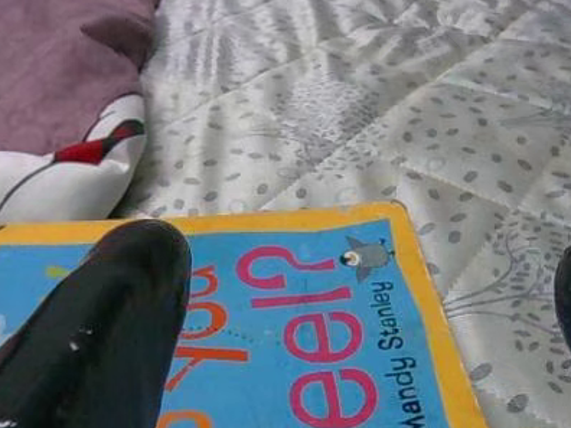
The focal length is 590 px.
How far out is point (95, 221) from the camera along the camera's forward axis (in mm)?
259

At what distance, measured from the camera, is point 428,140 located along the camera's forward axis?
1.028 ft

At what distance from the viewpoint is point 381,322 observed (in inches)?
8.18

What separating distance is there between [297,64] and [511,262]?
0.220 m

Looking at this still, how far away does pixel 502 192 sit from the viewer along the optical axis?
0.897 feet

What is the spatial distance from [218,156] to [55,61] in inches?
3.95

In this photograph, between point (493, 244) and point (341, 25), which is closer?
point (493, 244)

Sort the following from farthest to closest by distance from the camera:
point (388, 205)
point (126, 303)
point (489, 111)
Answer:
point (489, 111) > point (388, 205) > point (126, 303)

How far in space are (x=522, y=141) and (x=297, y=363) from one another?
7.43 inches

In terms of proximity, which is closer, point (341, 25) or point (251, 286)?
point (251, 286)

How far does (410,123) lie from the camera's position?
33.0 centimetres

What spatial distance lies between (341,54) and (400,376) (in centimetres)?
27.5

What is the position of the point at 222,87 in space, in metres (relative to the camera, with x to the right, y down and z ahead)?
(-0.039, -0.080, 0.378)

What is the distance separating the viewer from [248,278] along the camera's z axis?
0.752 feet

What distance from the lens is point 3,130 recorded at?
290 millimetres

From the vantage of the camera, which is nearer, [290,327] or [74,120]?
[290,327]

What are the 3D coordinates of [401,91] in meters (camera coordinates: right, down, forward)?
(0.072, -0.076, 0.361)

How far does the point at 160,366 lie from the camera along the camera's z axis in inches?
3.65

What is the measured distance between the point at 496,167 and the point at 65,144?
208 mm

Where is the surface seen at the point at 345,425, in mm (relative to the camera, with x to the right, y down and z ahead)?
(18, 64, 175)

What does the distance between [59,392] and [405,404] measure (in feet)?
0.455

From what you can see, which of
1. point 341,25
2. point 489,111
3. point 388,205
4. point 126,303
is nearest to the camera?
point 126,303

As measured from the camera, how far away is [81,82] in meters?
0.317
